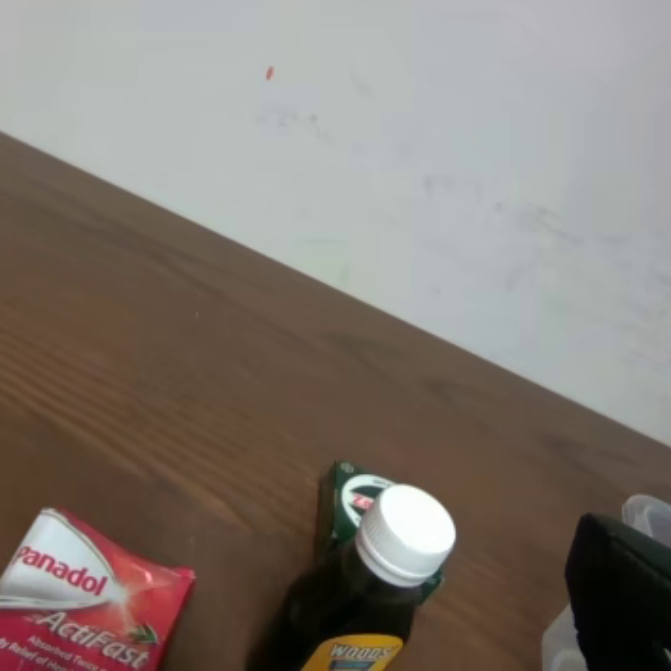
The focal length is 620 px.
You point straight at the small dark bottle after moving 1.2 inches to the right and 4.5 inches down.
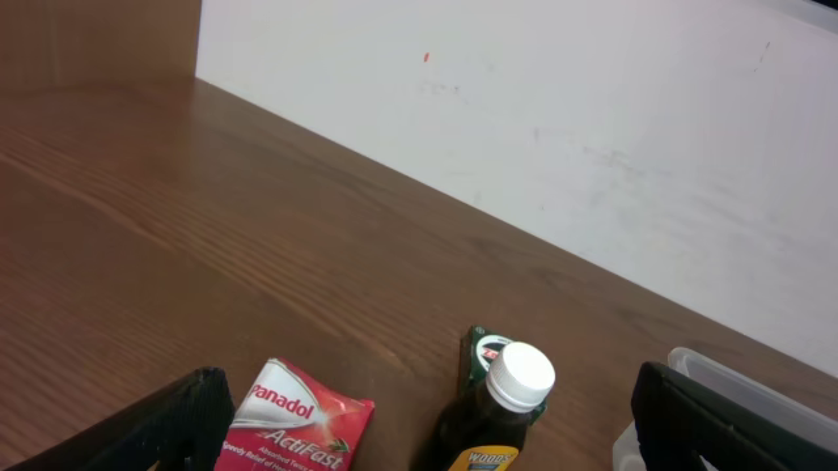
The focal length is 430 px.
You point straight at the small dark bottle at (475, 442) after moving 1.1 inches to the right and 4.7 inches down.
